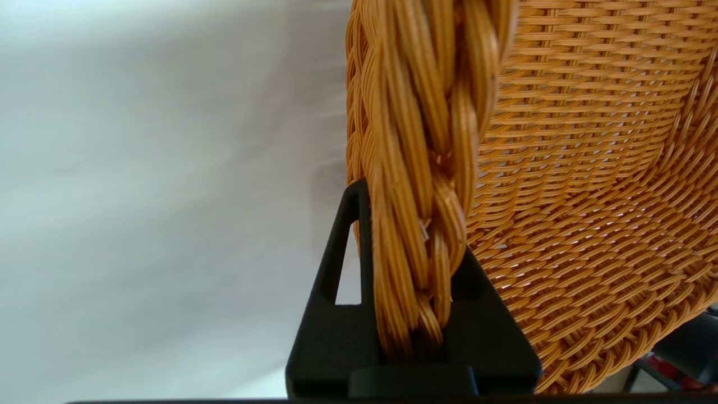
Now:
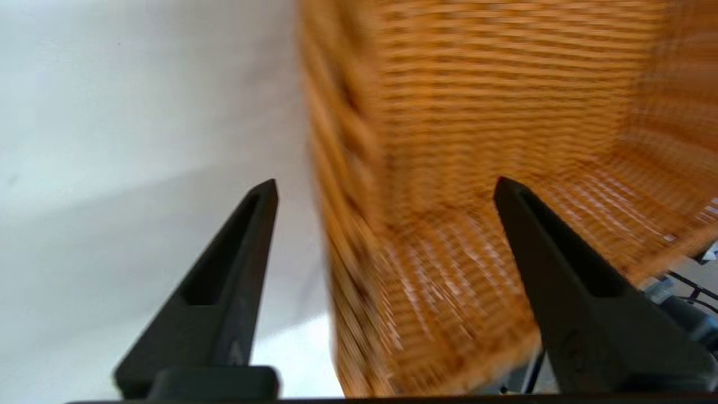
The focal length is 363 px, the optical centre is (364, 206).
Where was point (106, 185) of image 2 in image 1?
[138, 184]
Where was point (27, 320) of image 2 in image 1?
[50, 328]
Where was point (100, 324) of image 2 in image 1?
[123, 334]
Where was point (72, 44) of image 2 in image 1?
[115, 39]
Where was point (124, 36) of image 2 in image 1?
[166, 32]
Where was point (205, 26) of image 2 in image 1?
[243, 24]
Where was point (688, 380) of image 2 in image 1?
on the gripper
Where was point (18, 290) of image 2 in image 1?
[43, 296]
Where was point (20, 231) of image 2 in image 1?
[50, 232]
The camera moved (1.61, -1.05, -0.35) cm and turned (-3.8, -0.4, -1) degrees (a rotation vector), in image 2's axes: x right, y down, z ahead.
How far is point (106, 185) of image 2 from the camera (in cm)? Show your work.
In image 1: (138, 184)
Lens distortion: small
With the camera's turn undone = (138, 184) rotated by (3.8, 0.4, 1) degrees = (141, 156)
Parallax in x = 141 - 106 = 35 px
Pixels from centre = 141 - 364 = -223 px
Depth = (focal length * move right - pixels from centre * move ahead) / parallax = (363 * 1.61 - (-223) * (-0.35)) / 35 = (584.43 - 78.05) / 35 = 506.38 / 35 = 14.5 cm
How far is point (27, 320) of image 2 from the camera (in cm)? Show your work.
In image 1: (50, 328)
Lens distortion: small
With the camera's turn undone = (50, 328) rotated by (3.8, 0.4, 1) degrees = (59, 296)
Parallax in x = 59 - 27 = 32 px
Pixels from centre = 59 - 364 = -305 px
Depth = (focal length * move right - pixels from centre * move ahead) / parallax = (363 * 1.61 - (-305) * (-0.35)) / 32 = (584.43 - 106.75) / 32 = 477.68 / 32 = 14.9 cm
